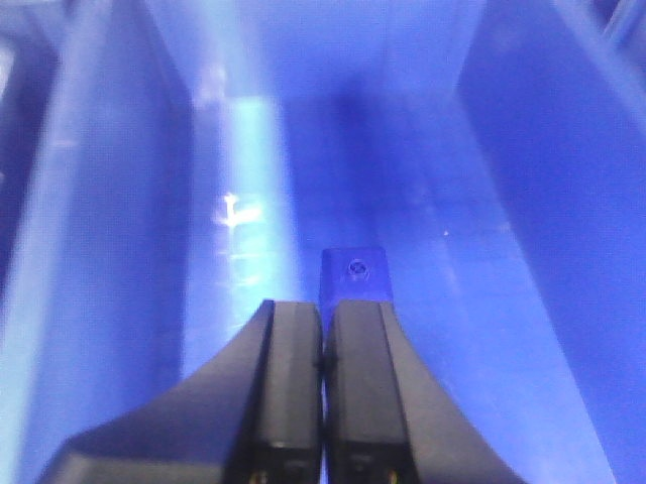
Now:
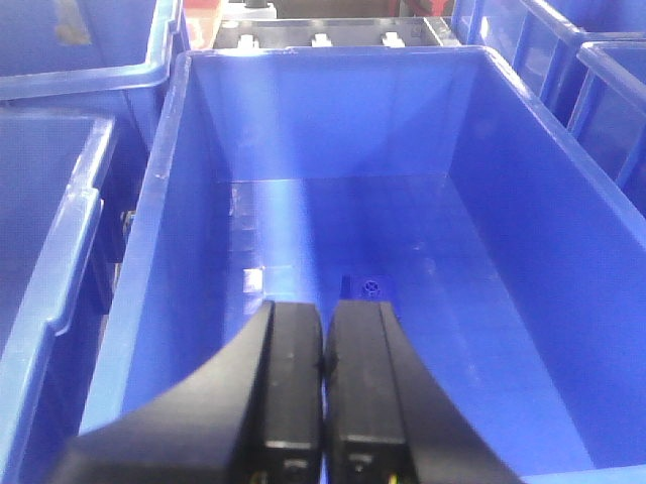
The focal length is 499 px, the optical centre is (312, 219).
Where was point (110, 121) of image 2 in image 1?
[4, 52]
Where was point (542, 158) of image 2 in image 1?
[582, 93]
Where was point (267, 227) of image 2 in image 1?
[237, 166]
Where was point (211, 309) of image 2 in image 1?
[170, 277]
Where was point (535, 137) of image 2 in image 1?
[575, 63]
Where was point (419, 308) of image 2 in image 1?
[415, 269]
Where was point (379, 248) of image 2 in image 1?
[369, 192]
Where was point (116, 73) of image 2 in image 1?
out of view
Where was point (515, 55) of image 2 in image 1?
out of view
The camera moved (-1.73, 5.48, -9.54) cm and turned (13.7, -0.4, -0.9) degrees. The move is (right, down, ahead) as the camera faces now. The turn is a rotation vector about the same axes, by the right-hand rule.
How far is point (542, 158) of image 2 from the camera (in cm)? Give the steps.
Match in image 1: (582, 93)
Lens distortion: small
With the camera's turn undone = (582, 93) rotated by (-13.7, 0.4, 0.9) degrees = (579, 219)
Shift in y = 219 - 158 = 61 px
Pixels from centre = 219 - 219 = 0 px
Depth = (focal length × move down - pixels from centre × move ahead) / shift = (499 × 5.48 - 0 × (-9.54)) / 61 = (2734.52 - 0) / 61 = 2734.52 / 61 = 44.8 cm
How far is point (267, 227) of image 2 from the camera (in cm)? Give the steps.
Match in image 1: (237, 166)
Lens distortion: small
With the camera's turn undone = (237, 166) rotated by (-13.7, 0.4, 0.9) degrees = (240, 285)
Shift in y = 285 - 227 = 58 px
Pixels from centre = 285 - 219 = 66 px
Depth = (focal length × move down - pixels from centre × move ahead) / shift = (499 × 5.48 - 66 × (-9.54)) / 58 = (2734.52 - (-629.64)) / 58 = 3364.16 / 58 = 58.0 cm
